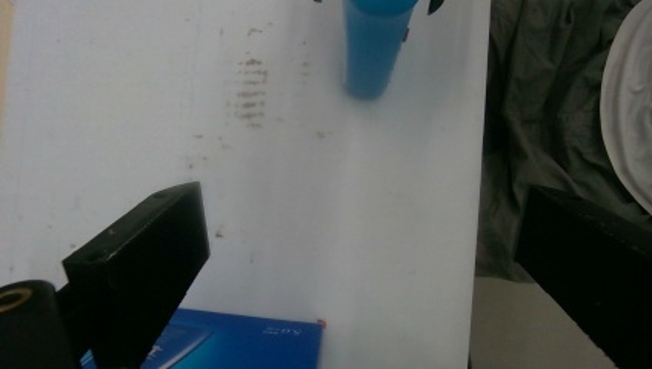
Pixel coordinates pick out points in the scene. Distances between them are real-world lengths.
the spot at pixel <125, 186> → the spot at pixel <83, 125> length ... 8.0 centimeters
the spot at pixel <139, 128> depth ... 34.6 centimeters
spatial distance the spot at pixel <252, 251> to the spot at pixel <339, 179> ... 11.3 centimeters
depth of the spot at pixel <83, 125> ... 34.8 centimeters
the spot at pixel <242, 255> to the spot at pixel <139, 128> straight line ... 17.1 centimeters
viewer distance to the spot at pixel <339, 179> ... 33.5 centimeters
